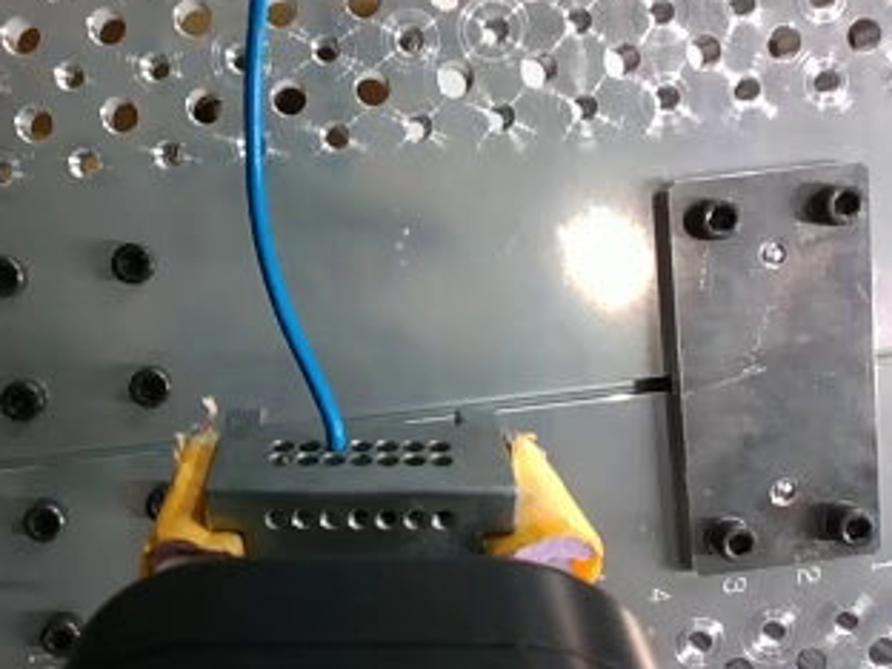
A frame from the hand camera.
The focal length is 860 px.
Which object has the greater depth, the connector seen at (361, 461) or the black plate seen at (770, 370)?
The black plate.
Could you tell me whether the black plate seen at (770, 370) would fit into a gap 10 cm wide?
Yes.
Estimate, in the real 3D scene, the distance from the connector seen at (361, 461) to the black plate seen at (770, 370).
14.1 cm.
